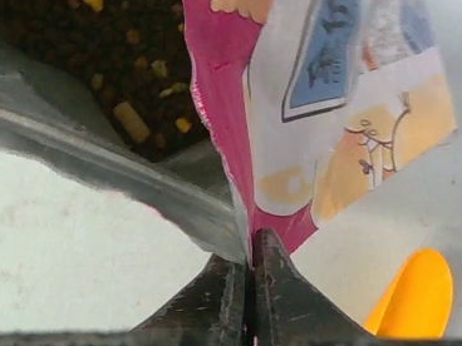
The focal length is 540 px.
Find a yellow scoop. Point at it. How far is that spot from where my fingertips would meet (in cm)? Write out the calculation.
Where the fingertips would meet: pixel (249, 238), depth ~ 14.9 cm
Yellow scoop: pixel (412, 311), depth ~ 40.7 cm
Forward = object depth - fingertip depth = 40.7 - 14.9 = 25.8 cm
Right of the fingertips ~ 12.2 cm
Down from the fingertips ~ 8.6 cm
Straight-line distance = sqrt(forward**2 + right**2 + down**2) = sqrt(25.8**2 + 12.2**2 + 8.6**2) = 29.8 cm
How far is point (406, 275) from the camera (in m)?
0.40
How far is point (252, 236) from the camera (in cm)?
13.2
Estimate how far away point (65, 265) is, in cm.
36.6
